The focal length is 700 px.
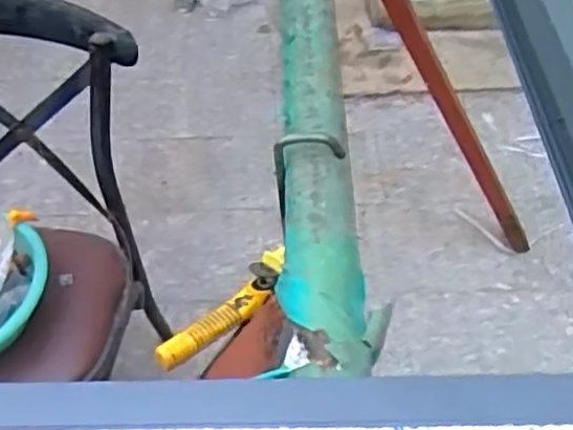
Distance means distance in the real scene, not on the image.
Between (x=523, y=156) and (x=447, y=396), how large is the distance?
1.88 m

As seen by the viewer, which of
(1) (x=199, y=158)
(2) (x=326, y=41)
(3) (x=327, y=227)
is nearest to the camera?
(3) (x=327, y=227)

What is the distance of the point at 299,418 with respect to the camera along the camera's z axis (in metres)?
0.32

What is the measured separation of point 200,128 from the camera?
2096mm

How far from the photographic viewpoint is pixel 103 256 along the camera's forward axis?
1.28 meters

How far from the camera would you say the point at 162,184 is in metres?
1.97

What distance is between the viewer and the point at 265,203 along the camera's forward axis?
1.87 m

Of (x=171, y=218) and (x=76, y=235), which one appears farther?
(x=171, y=218)

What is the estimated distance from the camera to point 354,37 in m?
2.30

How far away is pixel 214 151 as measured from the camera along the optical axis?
2.05 meters

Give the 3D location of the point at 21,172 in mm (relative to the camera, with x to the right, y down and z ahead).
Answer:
(-742, -119, 1950)

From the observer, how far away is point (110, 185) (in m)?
1.19

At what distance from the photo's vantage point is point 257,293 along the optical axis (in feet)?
2.08

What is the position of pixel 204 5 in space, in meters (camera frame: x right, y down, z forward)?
(-0.284, -0.726, 2.425)

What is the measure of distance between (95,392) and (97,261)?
97.2 cm

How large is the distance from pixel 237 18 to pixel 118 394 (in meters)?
2.25

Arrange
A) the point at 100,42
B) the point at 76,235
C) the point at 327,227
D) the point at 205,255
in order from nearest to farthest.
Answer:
1. the point at 327,227
2. the point at 100,42
3. the point at 76,235
4. the point at 205,255

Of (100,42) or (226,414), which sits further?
(100,42)

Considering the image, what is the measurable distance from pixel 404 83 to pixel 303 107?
1.73 meters

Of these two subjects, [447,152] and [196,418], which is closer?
[196,418]

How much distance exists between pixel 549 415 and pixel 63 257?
3.523 feet

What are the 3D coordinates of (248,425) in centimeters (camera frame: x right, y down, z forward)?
(-1.7, 9.5, 31.6)

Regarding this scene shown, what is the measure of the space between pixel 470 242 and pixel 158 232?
822 millimetres
